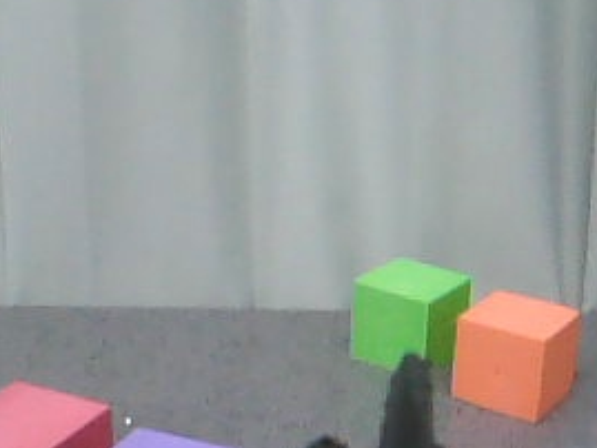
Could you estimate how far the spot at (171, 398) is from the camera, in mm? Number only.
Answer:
715
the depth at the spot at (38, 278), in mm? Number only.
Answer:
848
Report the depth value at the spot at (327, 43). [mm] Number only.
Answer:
798
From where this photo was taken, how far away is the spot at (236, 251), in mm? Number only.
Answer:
843
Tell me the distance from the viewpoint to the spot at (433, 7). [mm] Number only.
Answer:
784
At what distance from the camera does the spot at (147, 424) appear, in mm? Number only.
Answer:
681
